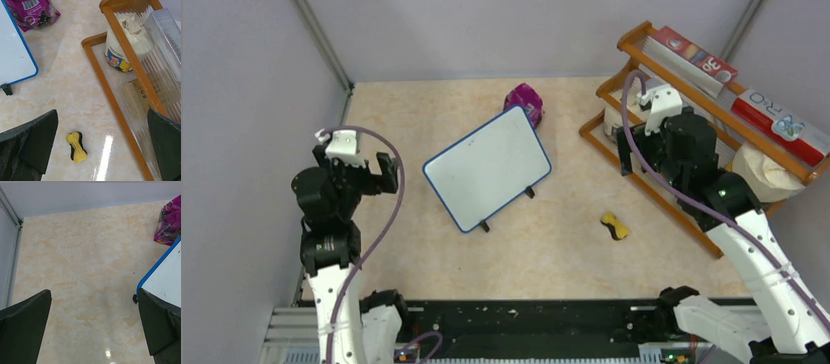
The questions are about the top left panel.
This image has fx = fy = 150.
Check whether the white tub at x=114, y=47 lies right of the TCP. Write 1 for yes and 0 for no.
1
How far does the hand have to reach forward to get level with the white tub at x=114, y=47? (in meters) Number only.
0.225
